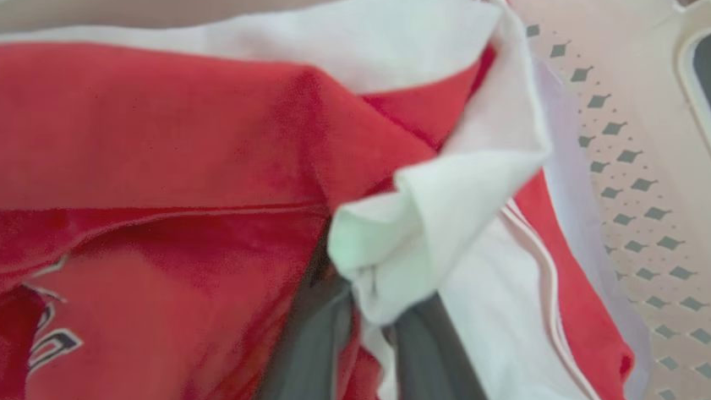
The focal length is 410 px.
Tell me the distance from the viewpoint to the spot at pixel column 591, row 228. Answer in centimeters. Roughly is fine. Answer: 19 centimeters
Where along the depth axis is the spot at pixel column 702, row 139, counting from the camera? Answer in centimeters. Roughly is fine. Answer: 14 centimeters
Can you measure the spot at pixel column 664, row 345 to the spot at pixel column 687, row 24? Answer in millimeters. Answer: 124 millimeters
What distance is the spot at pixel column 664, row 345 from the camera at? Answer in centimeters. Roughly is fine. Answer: 17 centimeters
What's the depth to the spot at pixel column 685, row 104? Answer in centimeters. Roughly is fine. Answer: 14 centimeters
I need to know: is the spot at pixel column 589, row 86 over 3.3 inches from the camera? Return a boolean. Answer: true
